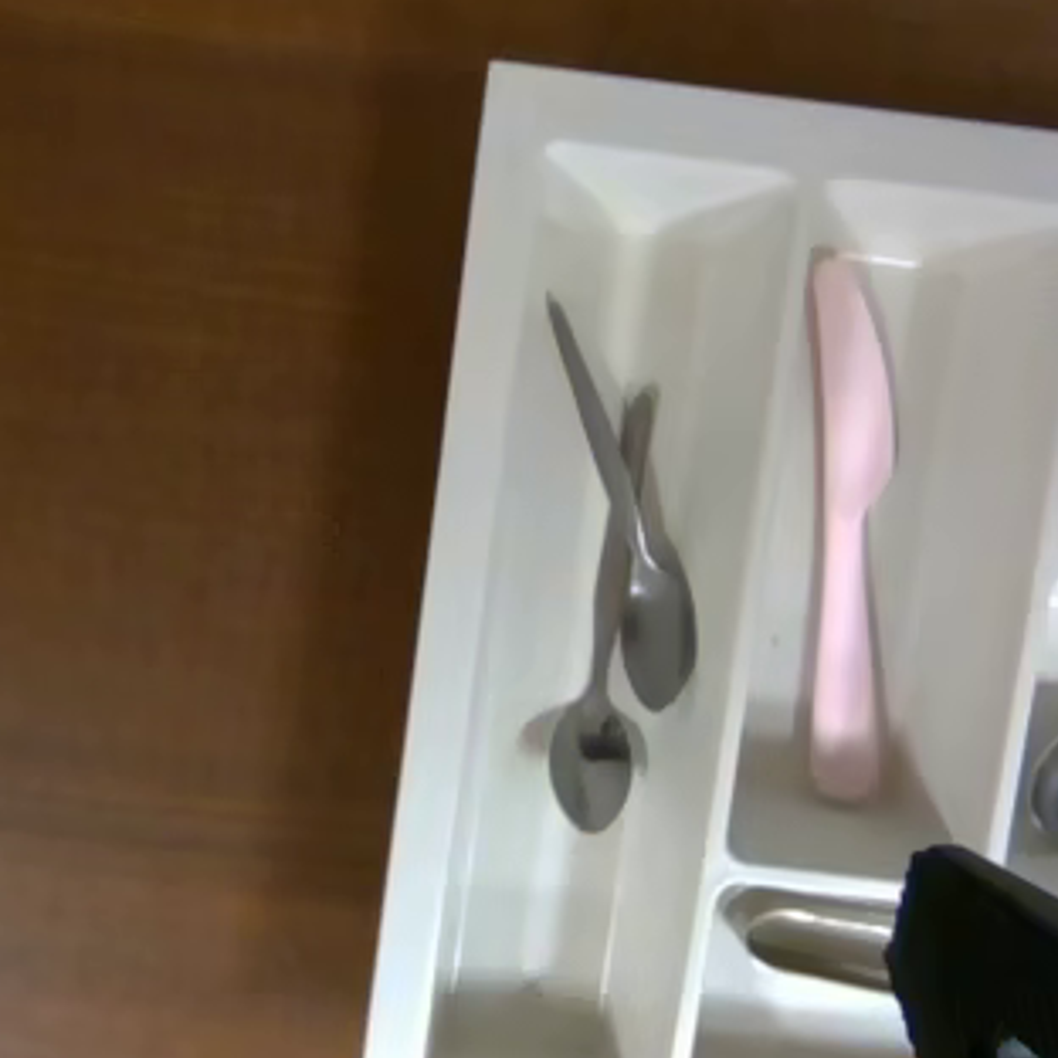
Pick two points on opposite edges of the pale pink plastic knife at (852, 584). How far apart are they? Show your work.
Physical size ≈ 17.3 cm
Edges: (852, 266), (852, 801)
Size in pixels = 801 − 266 = 535 px
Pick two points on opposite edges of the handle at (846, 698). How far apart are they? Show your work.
Physical size ≈ 9.3 cm
Edges: (846, 517), (846, 801)
Size in pixels = 801 − 517 = 284 px
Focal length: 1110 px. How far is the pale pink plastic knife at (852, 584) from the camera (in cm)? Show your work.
Distance from the camera = focal length × physical size / size in pixels = 1110 × 17.3 / 535 = 35.9 cm
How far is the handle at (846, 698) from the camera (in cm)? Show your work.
Distance from the camera = focal length × physical size / size in pixels = 1110 × 9.3 / 284 = 36.3 cm
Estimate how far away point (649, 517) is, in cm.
35.6
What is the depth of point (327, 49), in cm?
35.3
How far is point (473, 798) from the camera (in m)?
0.365
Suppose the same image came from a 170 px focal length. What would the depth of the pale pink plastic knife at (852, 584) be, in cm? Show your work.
Distance from the camera = focal length × physical size / size in pixels = 170 × 17.3 / 535 = 5.5 cm
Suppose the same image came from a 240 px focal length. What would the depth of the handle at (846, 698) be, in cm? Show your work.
Distance from the camera = focal length × physical size / size in pixels = 240 × 9.3 / 284 = 7.9 cm
